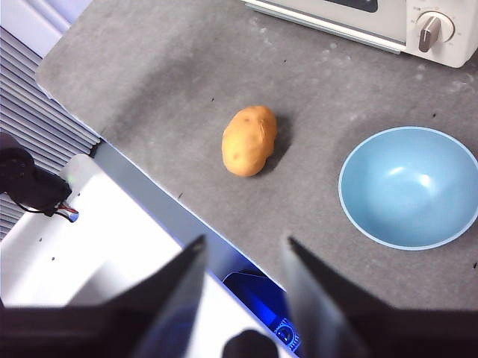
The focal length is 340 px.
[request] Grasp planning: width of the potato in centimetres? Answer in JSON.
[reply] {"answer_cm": 6.6}
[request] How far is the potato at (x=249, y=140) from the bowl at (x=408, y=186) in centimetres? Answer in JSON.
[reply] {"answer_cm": 18.2}
